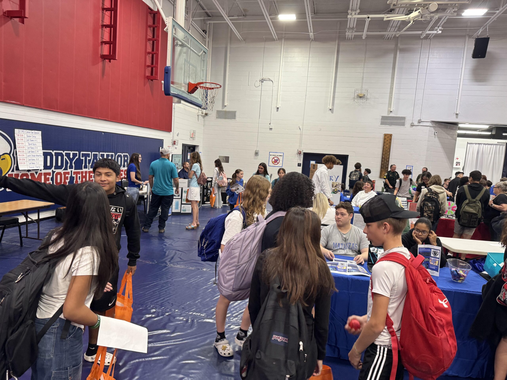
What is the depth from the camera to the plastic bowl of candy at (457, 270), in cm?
242.4
